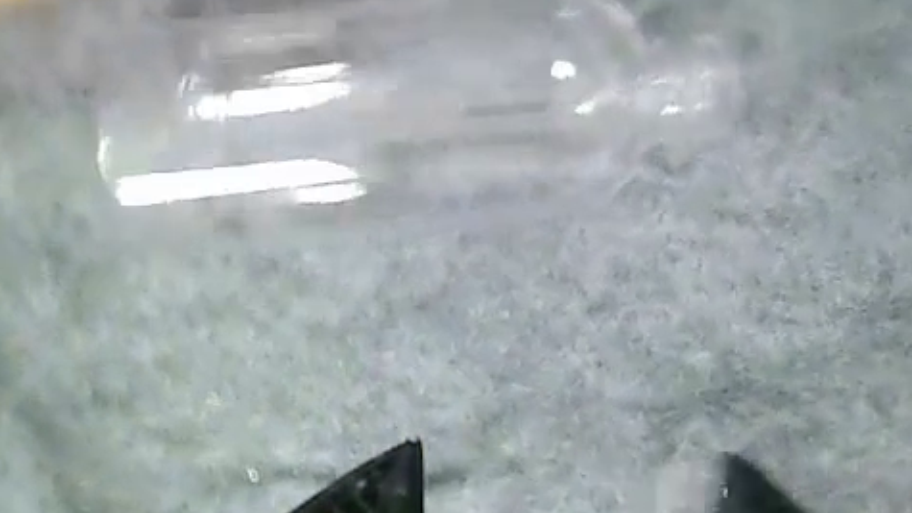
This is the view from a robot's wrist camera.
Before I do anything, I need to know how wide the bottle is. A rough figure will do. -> 44mm
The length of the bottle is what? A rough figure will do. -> It measures roughly 138mm.
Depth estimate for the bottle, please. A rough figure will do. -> 189mm from the camera.
